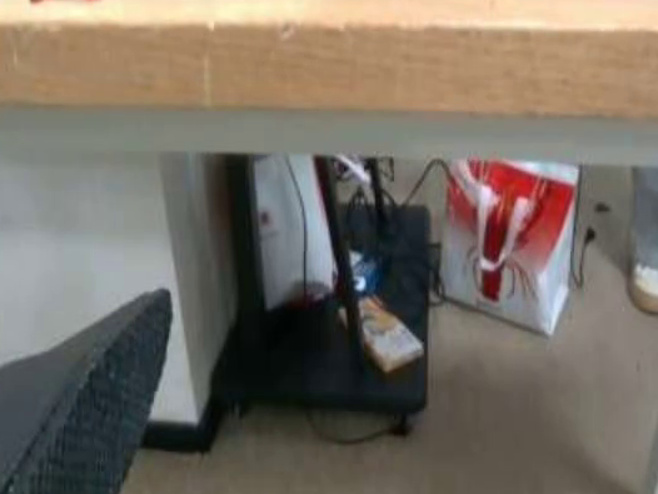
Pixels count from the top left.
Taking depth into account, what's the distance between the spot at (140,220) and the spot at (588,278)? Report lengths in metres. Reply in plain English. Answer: A straight line from the spot at (140,220) to the spot at (588,278) would be 1.137 metres long.
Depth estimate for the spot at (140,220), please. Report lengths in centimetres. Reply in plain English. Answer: The spot at (140,220) sits 100.5 centimetres from the camera.
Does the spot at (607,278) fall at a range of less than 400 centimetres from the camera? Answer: Yes
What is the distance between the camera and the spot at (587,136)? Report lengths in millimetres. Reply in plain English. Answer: In camera coordinates, the spot at (587,136) has a depth of 184 millimetres.
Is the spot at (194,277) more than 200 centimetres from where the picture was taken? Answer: No
